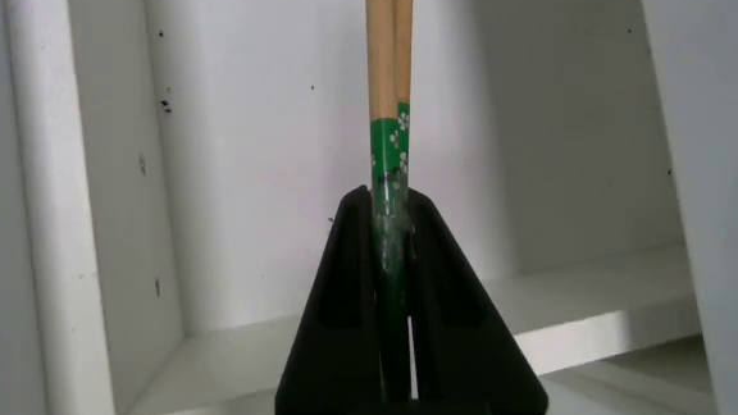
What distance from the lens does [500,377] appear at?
0.07m

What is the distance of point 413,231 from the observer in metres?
0.10

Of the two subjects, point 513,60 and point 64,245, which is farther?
point 513,60

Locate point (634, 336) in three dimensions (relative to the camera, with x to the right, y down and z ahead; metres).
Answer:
(0.114, 0.056, 0.181)

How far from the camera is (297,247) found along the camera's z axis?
27.2cm

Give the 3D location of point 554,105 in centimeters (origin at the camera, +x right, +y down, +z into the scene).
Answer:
(14.2, -7.8, 32.7)

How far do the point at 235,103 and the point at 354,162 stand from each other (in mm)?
87

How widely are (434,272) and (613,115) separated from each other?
31.3 cm

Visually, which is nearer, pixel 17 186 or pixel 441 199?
pixel 17 186

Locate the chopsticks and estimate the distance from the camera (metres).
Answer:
(388, 59), 0.094 metres

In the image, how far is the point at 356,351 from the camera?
0.07 meters

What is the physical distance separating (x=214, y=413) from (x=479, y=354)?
0.12m

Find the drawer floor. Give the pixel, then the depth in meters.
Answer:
(244, 149), 0.271 meters

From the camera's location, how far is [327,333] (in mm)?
77

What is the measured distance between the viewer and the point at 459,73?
0.31m

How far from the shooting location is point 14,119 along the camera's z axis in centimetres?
13.3

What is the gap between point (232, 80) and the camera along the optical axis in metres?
0.27

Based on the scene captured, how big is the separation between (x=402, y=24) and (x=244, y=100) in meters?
0.20

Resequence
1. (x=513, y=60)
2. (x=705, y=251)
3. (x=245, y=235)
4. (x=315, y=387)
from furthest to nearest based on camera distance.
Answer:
(x=513, y=60)
(x=245, y=235)
(x=705, y=251)
(x=315, y=387)
